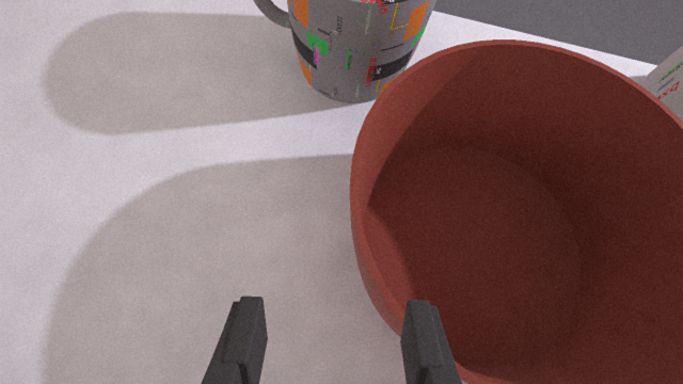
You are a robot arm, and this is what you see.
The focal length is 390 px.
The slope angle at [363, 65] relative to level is 86°.
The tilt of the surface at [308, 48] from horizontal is 86°.
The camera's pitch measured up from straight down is 23°.
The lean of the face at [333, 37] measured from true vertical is 2°.
